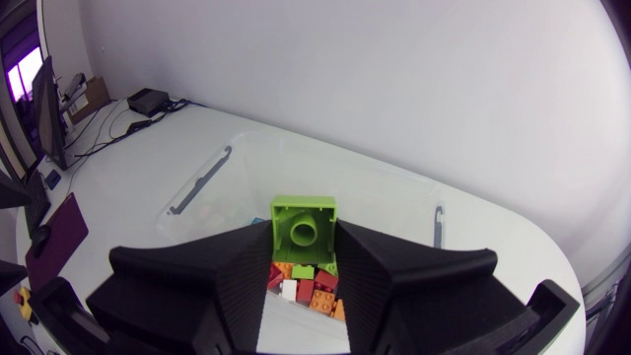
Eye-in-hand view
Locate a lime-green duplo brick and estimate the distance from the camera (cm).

303,226, 11.5 cm

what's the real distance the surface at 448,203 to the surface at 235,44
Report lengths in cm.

approximately 65.6 cm

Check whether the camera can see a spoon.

no

